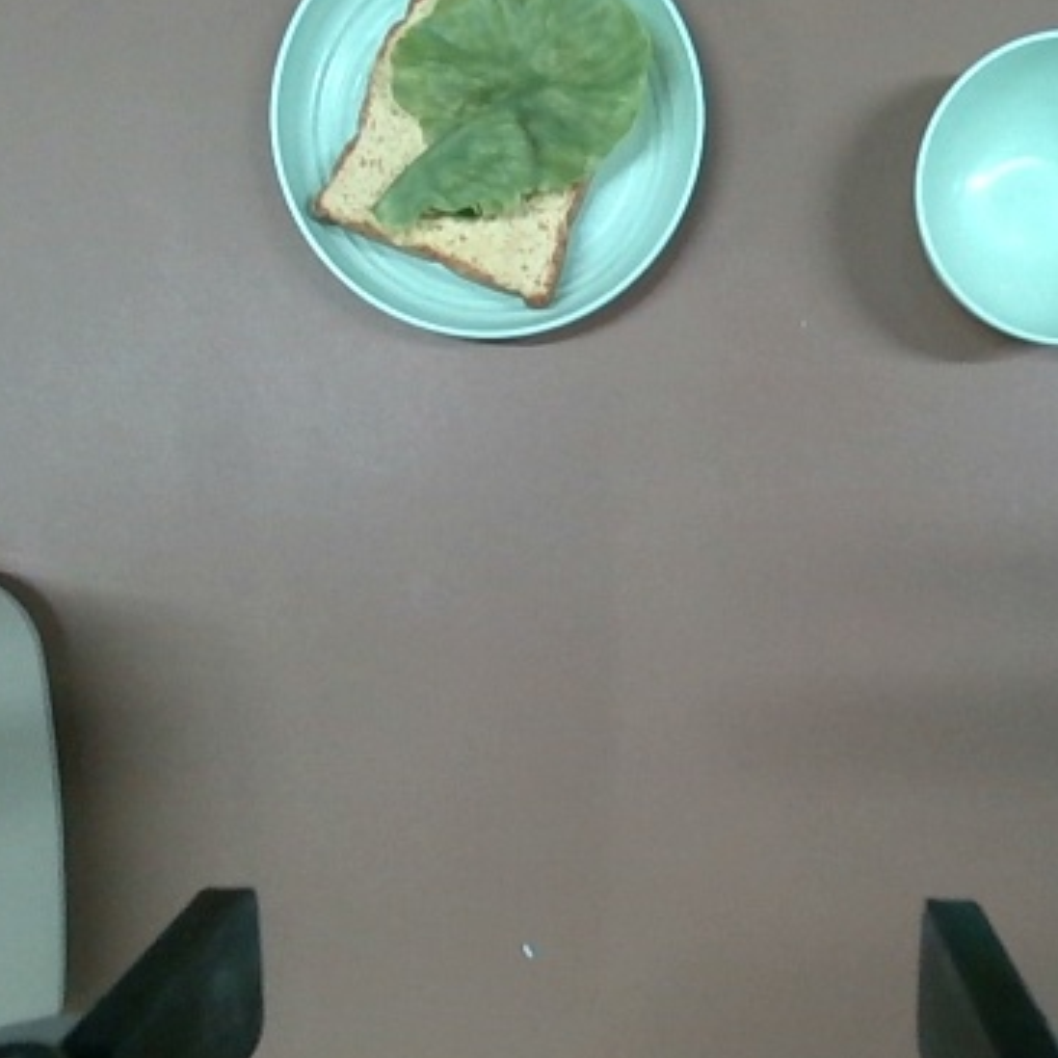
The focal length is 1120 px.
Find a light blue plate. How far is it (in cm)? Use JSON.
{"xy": [643, 189], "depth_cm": 52.6}
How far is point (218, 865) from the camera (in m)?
0.556
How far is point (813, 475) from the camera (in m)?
0.543
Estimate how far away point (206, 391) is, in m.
0.542
